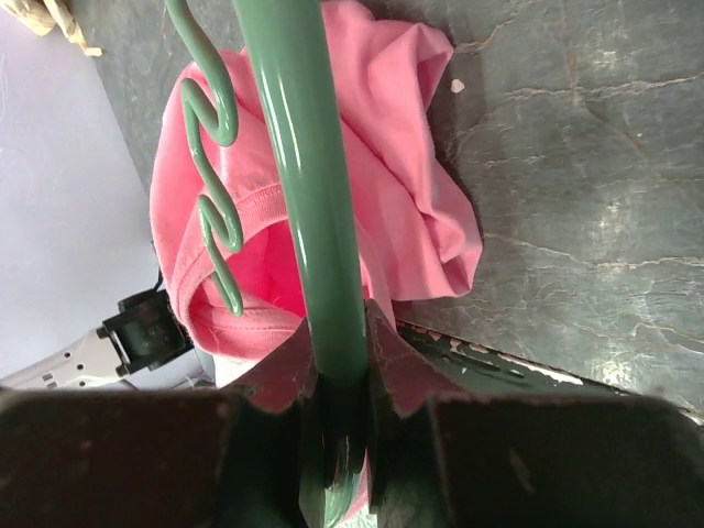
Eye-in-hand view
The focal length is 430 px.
[request] Tell me how far into the scene point [66, 73] sits, measured from the camera. (in millimeters) Digits only.
[reply] 683
[request] Please report how much more distance separates the camera from point [33, 125] than from point [204, 331]. (in millimeters) Digits only.
[reply] 463
[request] How far does the camera sit from point [384, 75], in millimeters? Digits only.
[reply] 198
